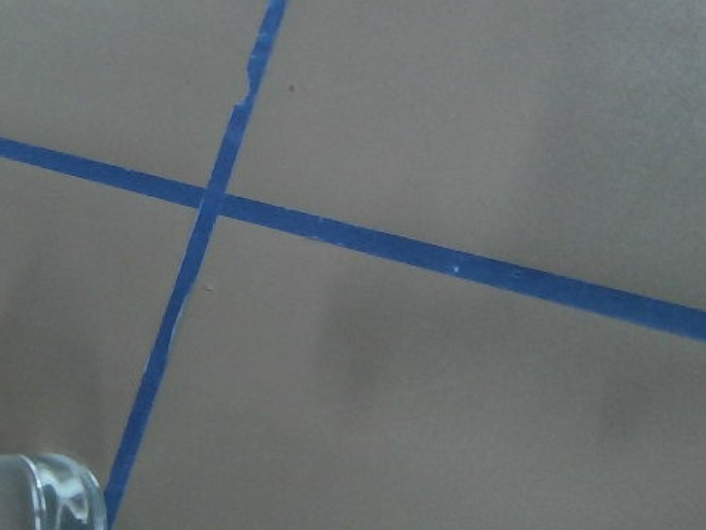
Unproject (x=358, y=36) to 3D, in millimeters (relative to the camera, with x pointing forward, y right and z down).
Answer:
(295, 2, -99)

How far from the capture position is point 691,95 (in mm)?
248

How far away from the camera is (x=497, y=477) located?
24.5 centimetres

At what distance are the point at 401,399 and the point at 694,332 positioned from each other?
0.104 m

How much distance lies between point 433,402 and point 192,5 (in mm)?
218

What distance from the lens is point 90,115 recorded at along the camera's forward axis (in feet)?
1.093

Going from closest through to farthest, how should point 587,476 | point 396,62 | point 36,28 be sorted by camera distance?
point 587,476, point 396,62, point 36,28

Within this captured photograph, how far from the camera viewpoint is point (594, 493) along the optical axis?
23.4 centimetres

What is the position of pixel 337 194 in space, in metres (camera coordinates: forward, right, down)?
(0.284, -0.007, -0.030)

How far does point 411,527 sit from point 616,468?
0.244ft

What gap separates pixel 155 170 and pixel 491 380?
0.178 meters

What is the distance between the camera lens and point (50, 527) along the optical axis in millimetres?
259

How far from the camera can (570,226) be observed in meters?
0.253

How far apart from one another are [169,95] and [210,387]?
0.140 m

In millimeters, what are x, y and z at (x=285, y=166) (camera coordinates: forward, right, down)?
(294, -29, -43)

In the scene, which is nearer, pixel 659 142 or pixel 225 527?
pixel 659 142

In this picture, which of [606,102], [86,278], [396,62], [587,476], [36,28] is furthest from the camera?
[36,28]

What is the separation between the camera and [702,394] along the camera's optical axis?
23.0 centimetres

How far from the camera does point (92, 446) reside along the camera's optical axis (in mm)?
298

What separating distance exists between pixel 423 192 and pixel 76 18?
0.212 m

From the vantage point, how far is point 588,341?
0.244 metres

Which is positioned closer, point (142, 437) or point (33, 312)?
point (142, 437)
